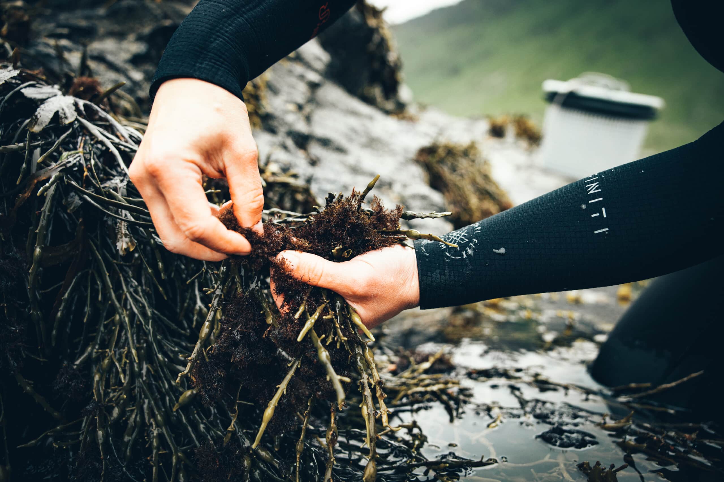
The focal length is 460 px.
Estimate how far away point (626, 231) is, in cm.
24.6
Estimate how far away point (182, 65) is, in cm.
22.6
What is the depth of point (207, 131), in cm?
21.4
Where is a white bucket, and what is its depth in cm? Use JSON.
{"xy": [594, 124], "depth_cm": 106.5}
